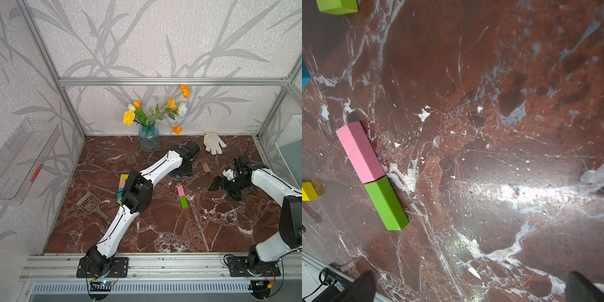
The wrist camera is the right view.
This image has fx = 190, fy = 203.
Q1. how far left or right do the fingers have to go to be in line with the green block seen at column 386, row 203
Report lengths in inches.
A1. Left by 3.7 inches.

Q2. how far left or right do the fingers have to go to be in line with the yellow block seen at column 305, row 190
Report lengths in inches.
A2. Left by 11.5 inches.

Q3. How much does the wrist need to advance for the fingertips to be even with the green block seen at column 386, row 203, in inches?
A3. Approximately 4.4 inches.

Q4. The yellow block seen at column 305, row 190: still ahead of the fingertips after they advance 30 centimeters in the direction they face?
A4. No.

